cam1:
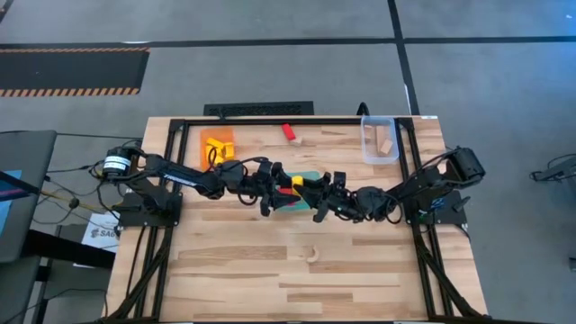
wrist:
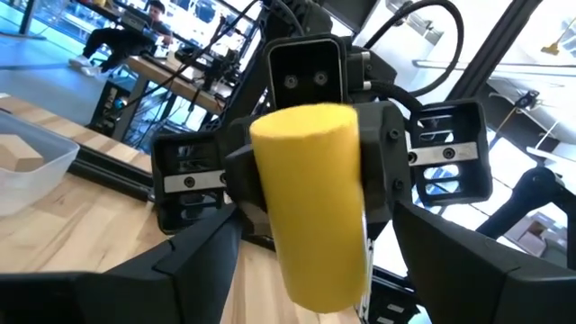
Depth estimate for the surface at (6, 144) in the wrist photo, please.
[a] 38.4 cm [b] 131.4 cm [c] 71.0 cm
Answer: [a]
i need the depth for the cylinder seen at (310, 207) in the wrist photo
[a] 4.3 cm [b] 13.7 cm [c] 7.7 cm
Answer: [c]
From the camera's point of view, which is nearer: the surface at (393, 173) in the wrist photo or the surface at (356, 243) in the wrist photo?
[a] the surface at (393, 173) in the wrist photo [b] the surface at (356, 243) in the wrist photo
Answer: [b]
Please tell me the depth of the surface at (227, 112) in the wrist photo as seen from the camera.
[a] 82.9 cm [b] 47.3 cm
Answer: [b]
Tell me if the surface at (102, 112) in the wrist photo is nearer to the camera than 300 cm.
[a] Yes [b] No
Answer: [a]
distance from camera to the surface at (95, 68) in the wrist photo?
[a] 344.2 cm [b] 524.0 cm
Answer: [a]
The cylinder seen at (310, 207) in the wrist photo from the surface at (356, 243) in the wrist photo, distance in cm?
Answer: 2.1 cm
